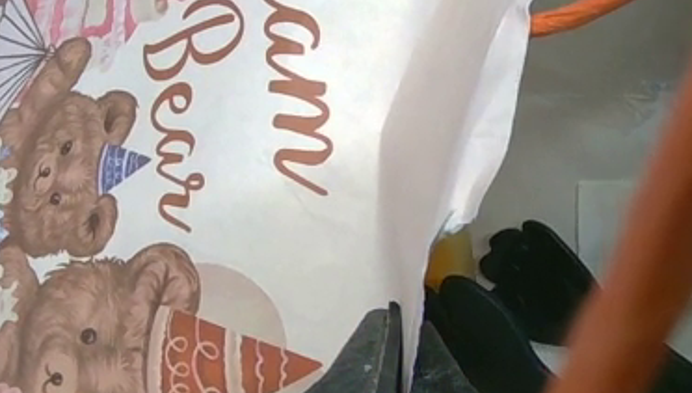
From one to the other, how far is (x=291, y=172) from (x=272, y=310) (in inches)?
1.17

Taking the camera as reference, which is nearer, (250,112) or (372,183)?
(372,183)

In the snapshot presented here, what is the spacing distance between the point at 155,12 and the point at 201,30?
1.8 cm

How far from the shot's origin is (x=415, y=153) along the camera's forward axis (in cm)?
15.5

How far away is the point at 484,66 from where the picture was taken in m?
0.139

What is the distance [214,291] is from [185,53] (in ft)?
0.201

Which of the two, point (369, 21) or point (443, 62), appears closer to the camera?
point (443, 62)

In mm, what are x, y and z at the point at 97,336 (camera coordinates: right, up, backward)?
(-57, -33, -191)

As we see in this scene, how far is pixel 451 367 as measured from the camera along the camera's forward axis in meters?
0.112

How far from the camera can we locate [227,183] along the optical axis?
0.599 feet

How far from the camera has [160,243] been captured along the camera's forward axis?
187mm

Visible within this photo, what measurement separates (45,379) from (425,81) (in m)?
0.116

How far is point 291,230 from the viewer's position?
0.171 m

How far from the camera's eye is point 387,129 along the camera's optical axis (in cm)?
16.6

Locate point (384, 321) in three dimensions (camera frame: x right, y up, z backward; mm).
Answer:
(7, -21, -132)

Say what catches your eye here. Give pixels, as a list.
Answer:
- orange cord handle (681, 205)

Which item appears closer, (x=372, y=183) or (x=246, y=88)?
(x=372, y=183)

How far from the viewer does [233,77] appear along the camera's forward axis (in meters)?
0.191
